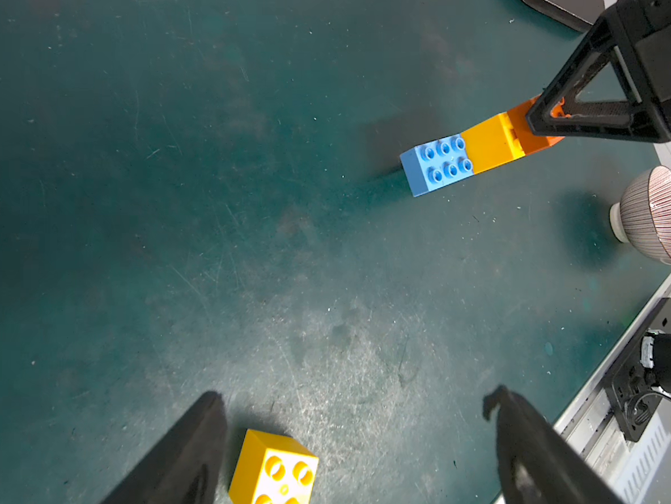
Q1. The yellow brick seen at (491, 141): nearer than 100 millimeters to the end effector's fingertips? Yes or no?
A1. No

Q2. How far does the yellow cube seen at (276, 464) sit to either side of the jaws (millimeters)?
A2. Left 42 millimeters

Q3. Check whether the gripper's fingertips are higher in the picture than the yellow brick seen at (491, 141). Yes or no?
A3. No

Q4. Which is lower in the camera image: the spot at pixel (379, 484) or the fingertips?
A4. The spot at pixel (379, 484)

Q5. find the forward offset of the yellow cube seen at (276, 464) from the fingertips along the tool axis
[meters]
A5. 0.05 meters

